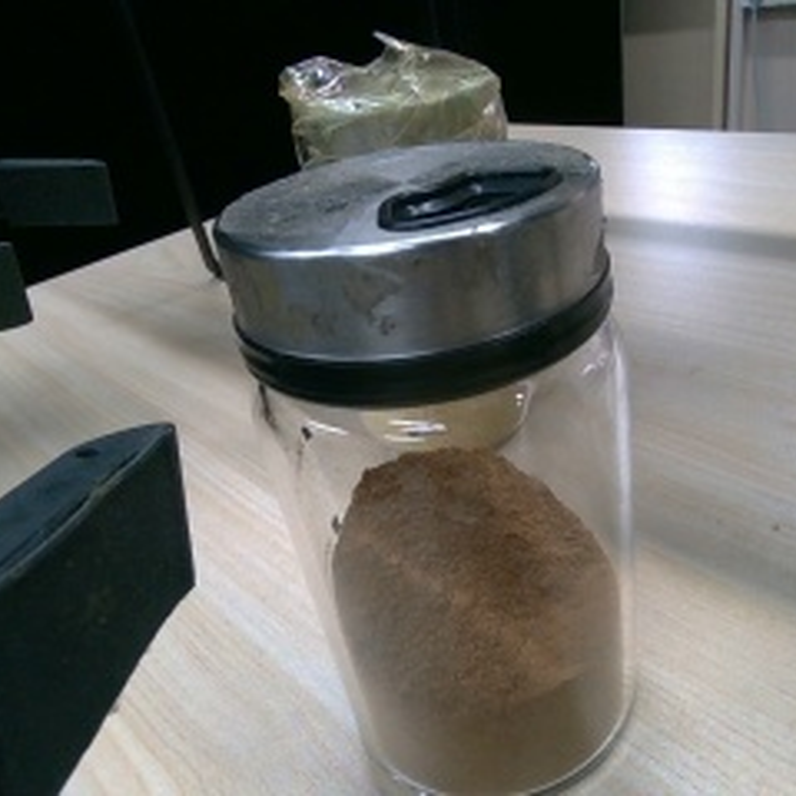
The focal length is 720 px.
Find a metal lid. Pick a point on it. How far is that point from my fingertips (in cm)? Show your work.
Where the fingertips would meet: pixel (519, 440), depth ≈ 11.2 cm
Metal lid: pixel (419, 253), depth ≈ 8.1 cm
Forward = object depth − fingertip depth = 8.1 − 11.2 = -3.1 cm
Right of the fingertips ≈ -1.4 cm
Down from the fingertips ≈ -2.3 cm
Distance = √(forward² + right² + down²) = √((-3.1)² + (-1.4)² + (-2.3)²) = 4.1 cm
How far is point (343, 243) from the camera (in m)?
0.083
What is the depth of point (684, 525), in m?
0.190
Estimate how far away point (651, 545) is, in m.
0.185
